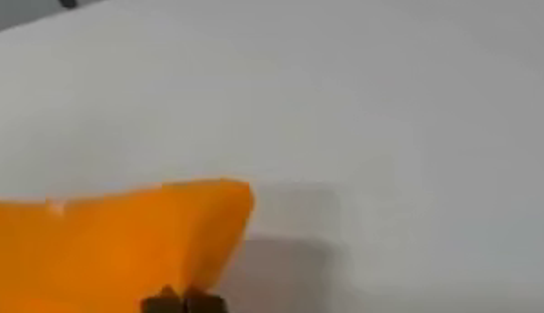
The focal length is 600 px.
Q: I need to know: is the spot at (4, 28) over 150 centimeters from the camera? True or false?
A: True
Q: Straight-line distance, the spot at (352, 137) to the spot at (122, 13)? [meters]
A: About 0.32 meters
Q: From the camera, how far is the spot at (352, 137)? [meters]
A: About 0.31 meters
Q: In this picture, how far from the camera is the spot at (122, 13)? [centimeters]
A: About 54 centimeters
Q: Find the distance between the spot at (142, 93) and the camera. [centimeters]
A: About 41 centimeters
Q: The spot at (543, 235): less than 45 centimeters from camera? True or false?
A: True
